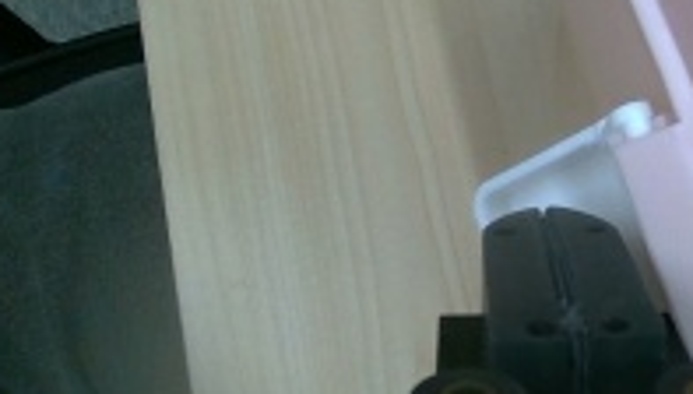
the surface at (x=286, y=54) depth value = 9.8 in
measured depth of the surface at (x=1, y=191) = 13.9 in
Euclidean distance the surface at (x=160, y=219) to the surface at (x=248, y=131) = 3.9 in
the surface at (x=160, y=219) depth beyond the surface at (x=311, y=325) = 4.0 in
